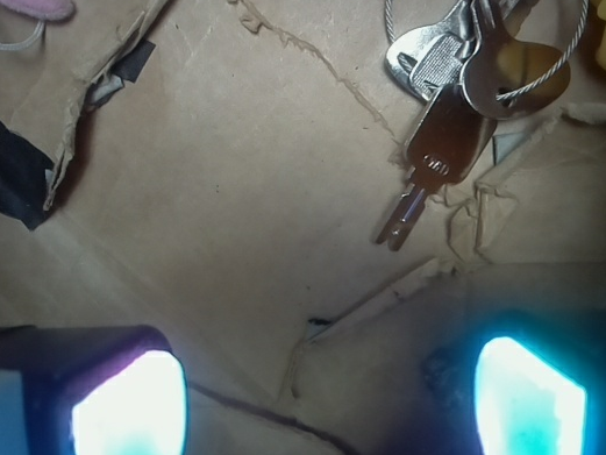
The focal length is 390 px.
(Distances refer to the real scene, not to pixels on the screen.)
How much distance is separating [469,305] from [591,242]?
0.132 feet

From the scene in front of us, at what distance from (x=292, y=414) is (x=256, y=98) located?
0.104 m

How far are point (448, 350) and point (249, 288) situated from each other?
66 millimetres

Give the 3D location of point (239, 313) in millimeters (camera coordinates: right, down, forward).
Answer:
(-21, 28, 127)

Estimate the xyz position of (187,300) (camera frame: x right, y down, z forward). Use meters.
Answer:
(-0.038, 0.024, 0.128)

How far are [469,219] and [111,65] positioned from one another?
118 millimetres

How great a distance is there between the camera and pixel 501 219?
0.361 feet

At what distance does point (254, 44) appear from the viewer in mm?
110

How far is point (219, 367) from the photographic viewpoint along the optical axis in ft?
0.431

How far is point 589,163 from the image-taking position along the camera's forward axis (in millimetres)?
103

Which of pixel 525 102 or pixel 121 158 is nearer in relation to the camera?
pixel 525 102

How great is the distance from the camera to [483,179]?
0.108 meters

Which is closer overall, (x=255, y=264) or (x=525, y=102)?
(x=525, y=102)

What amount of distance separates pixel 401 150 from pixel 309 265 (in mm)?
45

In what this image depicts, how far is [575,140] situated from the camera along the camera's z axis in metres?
0.102

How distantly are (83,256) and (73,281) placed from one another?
0.010m

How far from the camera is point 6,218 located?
0.426 ft

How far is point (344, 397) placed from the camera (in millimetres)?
127

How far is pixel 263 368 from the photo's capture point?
129 mm

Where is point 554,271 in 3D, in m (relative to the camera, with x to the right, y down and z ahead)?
(0.075, 0.013, 0.111)
